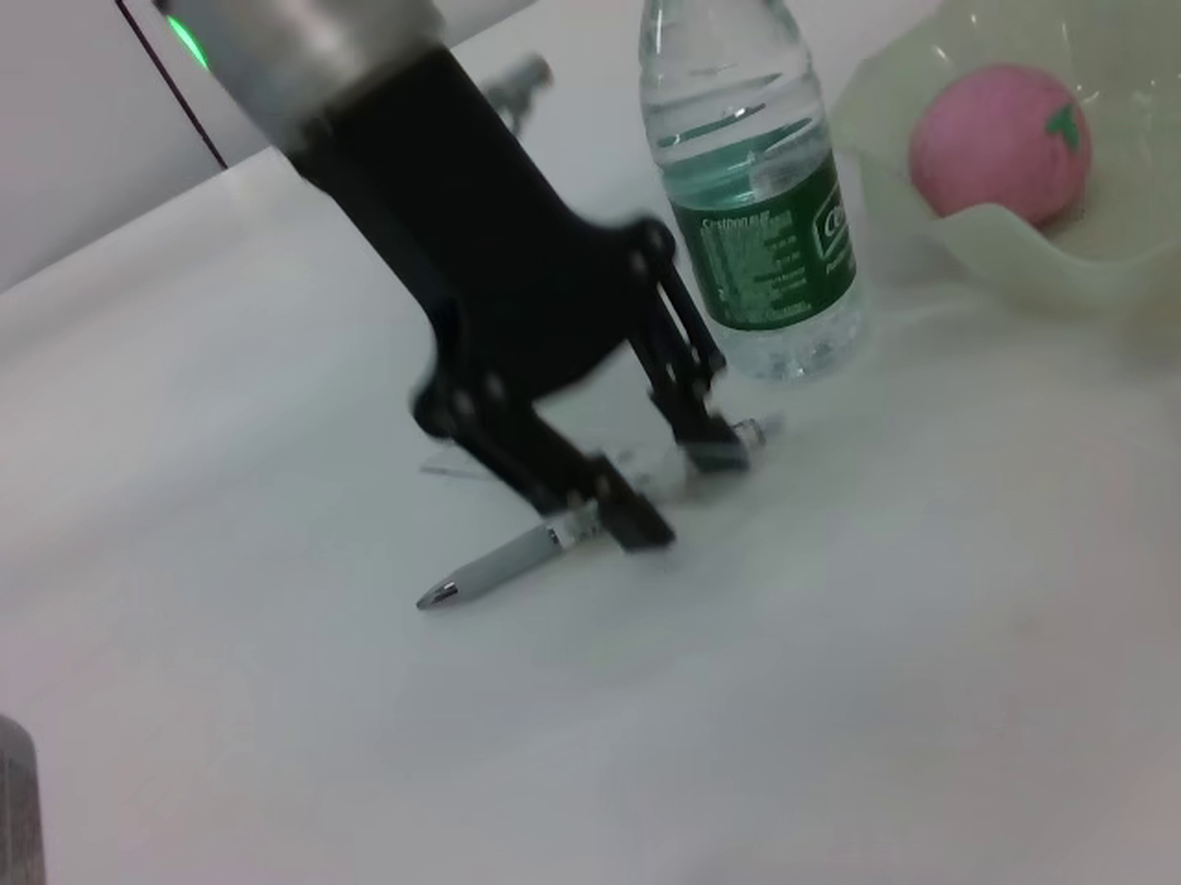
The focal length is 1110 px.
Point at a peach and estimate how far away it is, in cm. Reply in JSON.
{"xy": [997, 144], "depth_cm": 41.5}
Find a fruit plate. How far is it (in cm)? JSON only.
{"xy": [1036, 277], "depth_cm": 38.8}
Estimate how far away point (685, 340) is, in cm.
34.7
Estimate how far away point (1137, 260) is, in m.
0.351
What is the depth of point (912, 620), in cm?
33.8
